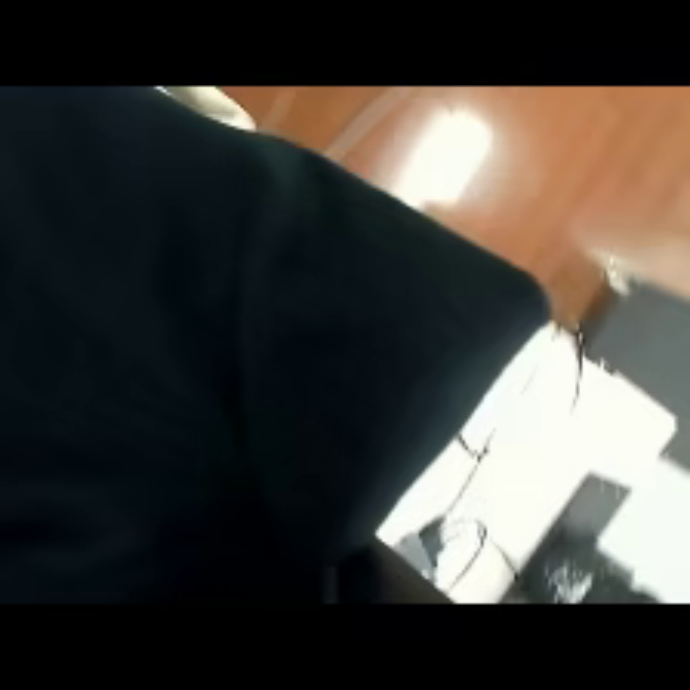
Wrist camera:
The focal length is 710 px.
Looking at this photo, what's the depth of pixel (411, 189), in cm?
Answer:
54.0 cm from the camera.
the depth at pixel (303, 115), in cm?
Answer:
Its depth is about 44.8 cm.
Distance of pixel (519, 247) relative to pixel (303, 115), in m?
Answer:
~0.305 m
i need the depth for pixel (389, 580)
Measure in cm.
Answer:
I'd say 14.0 cm.
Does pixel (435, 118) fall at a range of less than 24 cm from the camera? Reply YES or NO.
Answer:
NO
